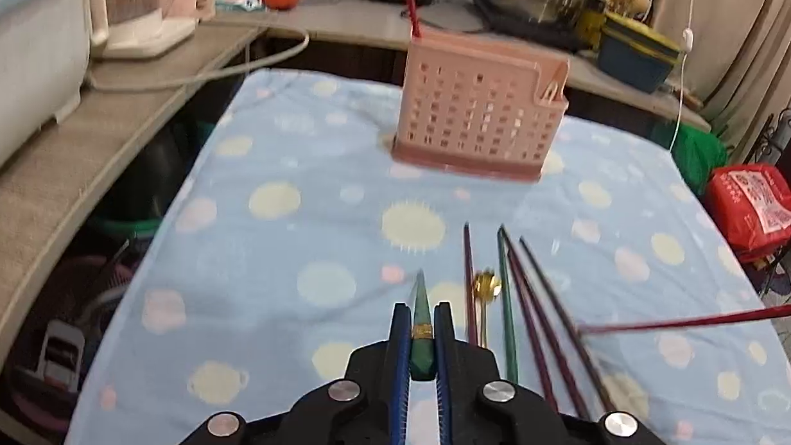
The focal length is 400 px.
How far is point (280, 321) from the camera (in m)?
0.28
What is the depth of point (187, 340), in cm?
24.3
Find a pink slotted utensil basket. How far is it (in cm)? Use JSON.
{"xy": [483, 106], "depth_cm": 40.7}
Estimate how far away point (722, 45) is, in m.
0.99
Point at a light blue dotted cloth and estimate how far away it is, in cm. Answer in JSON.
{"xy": [287, 248], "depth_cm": 33.0}
